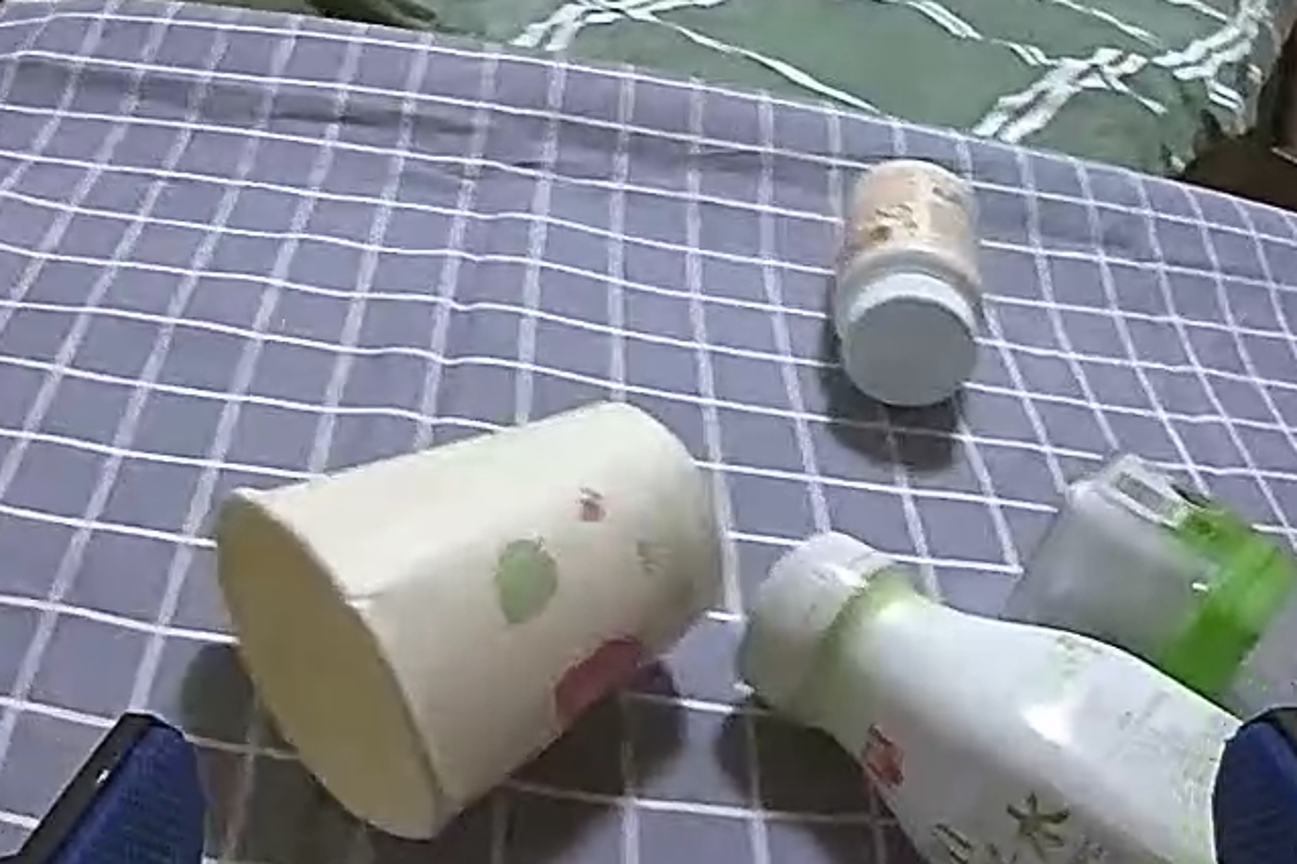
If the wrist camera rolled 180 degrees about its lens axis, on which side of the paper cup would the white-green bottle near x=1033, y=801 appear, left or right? Left
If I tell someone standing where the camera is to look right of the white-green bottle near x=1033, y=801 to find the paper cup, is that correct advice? No
